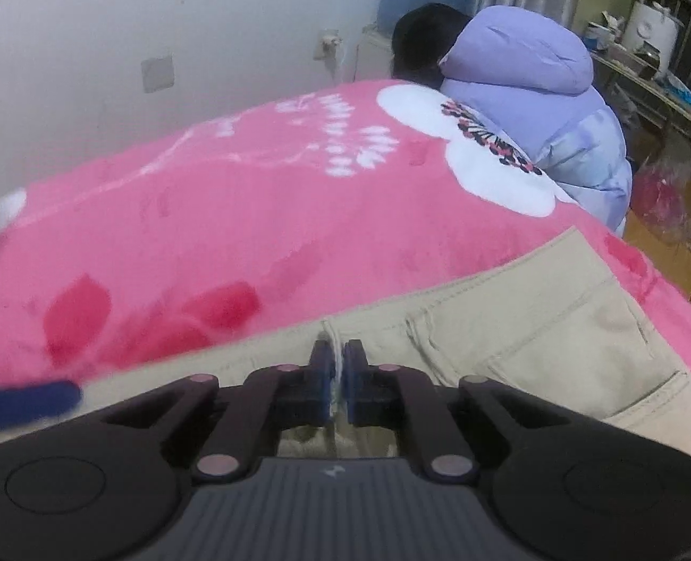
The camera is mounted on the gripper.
> What's the distance from my viewpoint to the spot at column 526, row 115, in inches?
19.9
> Tell me the distance between the camera and the spot at column 169, row 292. I need it in inches.
8.0
> depth of the spot at column 198, row 247
I need it in inches.
8.8
> Range to the spot at column 194, row 323, in inches?
7.6
